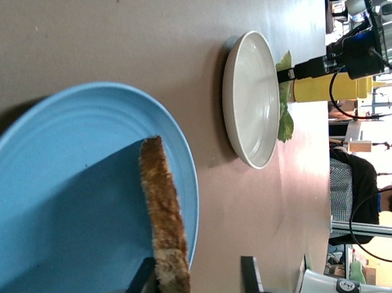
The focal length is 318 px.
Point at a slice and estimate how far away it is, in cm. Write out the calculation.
Pixel: (165, 240)
Edges: (152, 239), (185, 235)
Span in the image = sqrt((185 - 152)^2 + (239 - 235)^2) = 33 px
Real span ≈ 1.7 cm
Distance = focal length * real span / span in the image = 318 * 1.7 / 33 = 16.4 cm
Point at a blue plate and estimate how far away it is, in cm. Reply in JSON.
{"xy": [55, 200], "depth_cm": 19.4}
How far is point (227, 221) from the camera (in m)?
0.445
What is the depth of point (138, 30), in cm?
27.1
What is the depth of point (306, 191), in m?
0.982
